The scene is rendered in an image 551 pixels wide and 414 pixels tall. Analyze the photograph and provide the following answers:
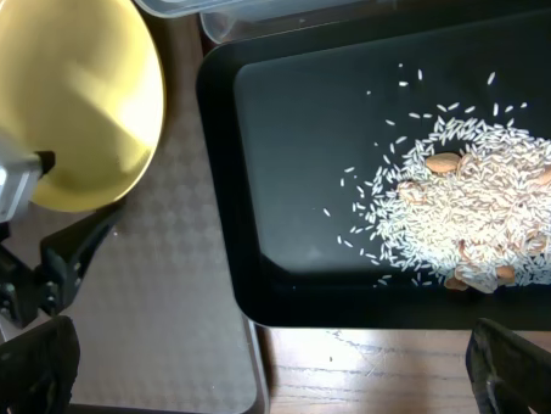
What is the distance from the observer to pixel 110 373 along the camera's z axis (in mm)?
376

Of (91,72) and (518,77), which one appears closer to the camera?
(518,77)

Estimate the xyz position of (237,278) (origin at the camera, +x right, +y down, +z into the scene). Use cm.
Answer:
(-2.7, 5.1, 28.5)

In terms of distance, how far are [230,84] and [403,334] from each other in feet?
0.722

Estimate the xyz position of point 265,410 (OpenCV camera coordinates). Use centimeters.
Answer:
(-0.8, 17.8, 34.2)

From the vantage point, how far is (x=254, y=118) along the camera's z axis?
10.83 inches

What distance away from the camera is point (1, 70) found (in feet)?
1.017

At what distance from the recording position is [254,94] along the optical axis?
270mm

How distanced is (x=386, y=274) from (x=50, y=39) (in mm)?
305

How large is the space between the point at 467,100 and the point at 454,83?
0.013 m

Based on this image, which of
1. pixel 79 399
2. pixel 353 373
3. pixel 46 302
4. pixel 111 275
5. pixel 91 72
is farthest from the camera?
pixel 79 399

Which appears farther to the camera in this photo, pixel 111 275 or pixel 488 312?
pixel 111 275

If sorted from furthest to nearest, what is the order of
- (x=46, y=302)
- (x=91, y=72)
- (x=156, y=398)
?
(x=156, y=398) > (x=91, y=72) > (x=46, y=302)

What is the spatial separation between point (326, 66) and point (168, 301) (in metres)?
0.227

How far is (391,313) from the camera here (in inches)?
10.63

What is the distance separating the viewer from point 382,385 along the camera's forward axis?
1.026ft

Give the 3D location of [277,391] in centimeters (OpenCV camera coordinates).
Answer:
(0.2, 15.9, 33.9)

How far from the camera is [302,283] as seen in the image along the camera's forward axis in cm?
30.3

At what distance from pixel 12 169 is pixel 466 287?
28.3 centimetres

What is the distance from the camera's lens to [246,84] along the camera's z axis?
0.269m

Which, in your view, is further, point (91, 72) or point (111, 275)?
point (111, 275)

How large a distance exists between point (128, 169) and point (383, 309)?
0.217 meters

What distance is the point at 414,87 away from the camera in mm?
244
